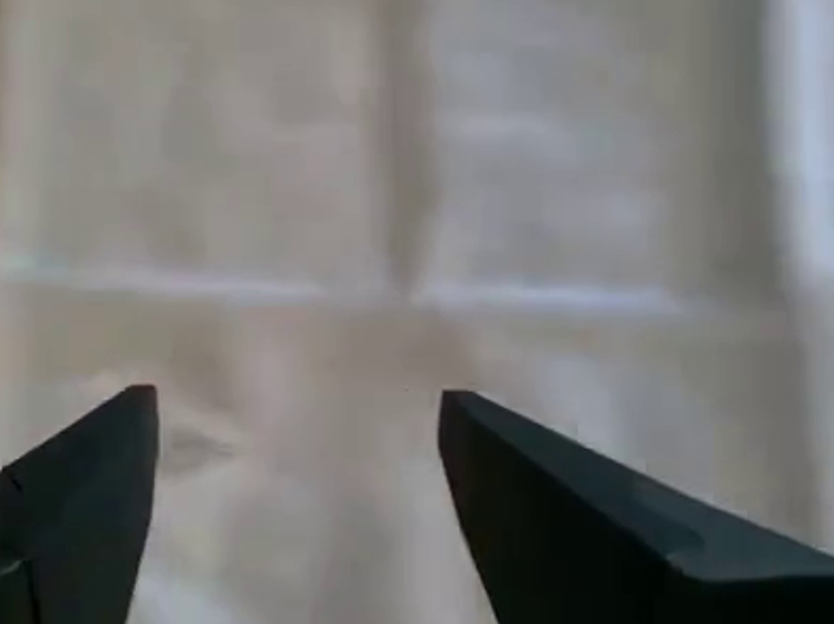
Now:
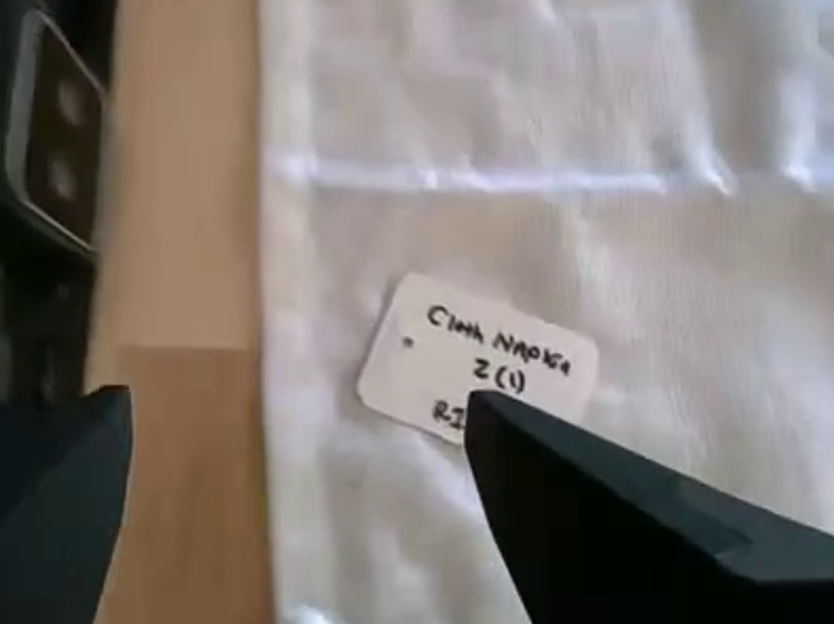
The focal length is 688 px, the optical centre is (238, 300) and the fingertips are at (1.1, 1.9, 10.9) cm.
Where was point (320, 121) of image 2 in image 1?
[37, 220]
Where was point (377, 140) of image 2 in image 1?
[87, 242]
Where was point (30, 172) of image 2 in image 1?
out of view
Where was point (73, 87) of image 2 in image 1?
out of view
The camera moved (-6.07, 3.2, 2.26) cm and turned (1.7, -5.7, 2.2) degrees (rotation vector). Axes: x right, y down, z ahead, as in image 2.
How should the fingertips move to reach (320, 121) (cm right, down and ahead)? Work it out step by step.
Same point in image 1: (37, 220)
Lens distortion: small
Corrected for the turn = (37, 220) rotated by (-1.7, 5.7, -2.2) degrees = (107, 249)
Shift in x = 107 - 320 = -213 px
Pixels from centre = 107 - 238 = -131 px
Depth = (focal length · move right - pixels from centre · move ahead) / shift = (688 · (-6.07) - (-131) · 2.26) / (-213) = (-4176.16 - (-296.06)) / (-213) = -3880.1 / (-213) = 18.2 cm
Right of the camera = (x - centre x) · depth / focal length = (320 - 238) · 18.2 / 688 = 2.2 cm
Down from the camera = (y - centre y) · depth / focal length = (121 - 300) · 18.2 / 688 = -4.7 cm
From the fingertips = (right, down, depth) - fingertips = (2.2, -4.7, 18.2) - (1.1, 1.9, 10.9) = (1.1, -6.6, 7.3) cm
Is that point where the fingertips would close? no
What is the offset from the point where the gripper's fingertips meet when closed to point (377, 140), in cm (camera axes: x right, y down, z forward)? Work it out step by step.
Same point in image 1: (87, 242)
Lens distortion: small
Corrected for the turn = (87, 242) rotated by (-1.7, 5.7, -2.2) degrees = (156, 268)
Shift in x = 156 - 377 = -221 px
Pixels from centre = 156 - 238 = -82 px
Depth = (focal length · move right - pixels from centre · move ahead) / shift = (688 · (-6.07) - (-82) · 2.26) / (-221) = (-4176.16 - (-185.32)) / (-221) = -3990.84 / (-221) = 18.1 cm
Right of the camera = (x - centre x) · depth / focal length = (377 - 238) · 18.1 / 688 = 3.7 cm
Down from the camera = (y - centre y) · depth / focal length = (140 - 300) · 18.1 / 688 = -4.2 cm
From the fingertips = (right, down, depth) - fingertips = (3.7, -4.2, 18.1) - (1.1, 1.9, 10.9) = (2.6, -6.1, 7.2) cm
Is that point where the fingertips would close? no
